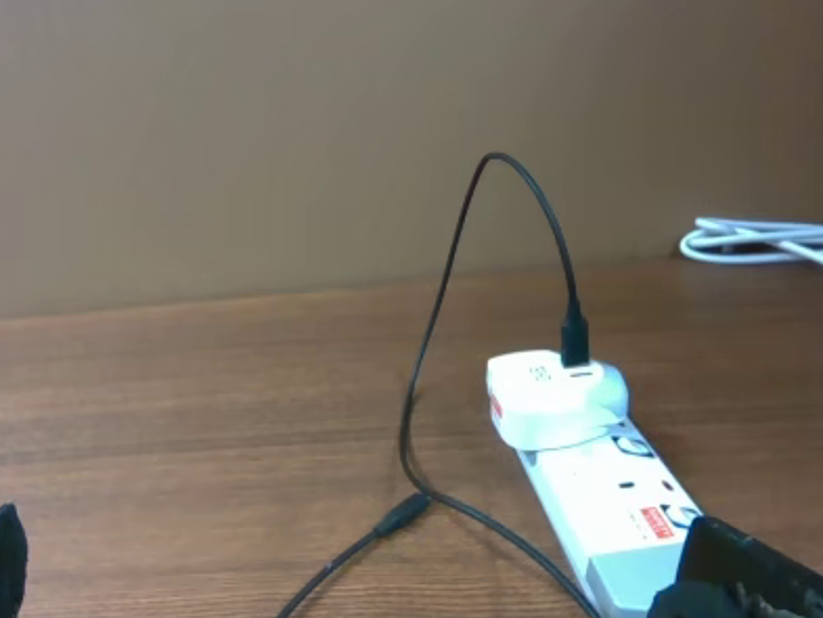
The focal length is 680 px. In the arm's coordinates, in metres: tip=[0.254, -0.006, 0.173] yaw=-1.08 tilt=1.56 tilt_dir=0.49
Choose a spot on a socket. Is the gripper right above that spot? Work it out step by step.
Socket: at (608, 491)
Where the gripper would land: below the picture
Error right in the picture ≈ 0.110 m
Error up in the picture ≈ 0.186 m
Picture right, in the arm's axes = (cos(yaw), sin(yaw)) = (cos(-1.08), sin(-1.08)) = (0.471, -0.882)
Picture up, in the arm's axes = (-sin(yaw), cos(yaw)) = (0.882, 0.471)
Move = error right × picture right + error up × picture up = 0.110 × (0.471, -0.882) + 0.186 × (0.882, 0.471) = (0.216, -0.009) m
Goal = tip + move = (0.254, -0.006) + (0.216, -0.009) = (0.470, -0.015) m
Distance to move = √(0.216² + (-0.009)²) = 0.216 m
Lined up (within 0.02 m)? 0.216 ≥ 0.02, so no
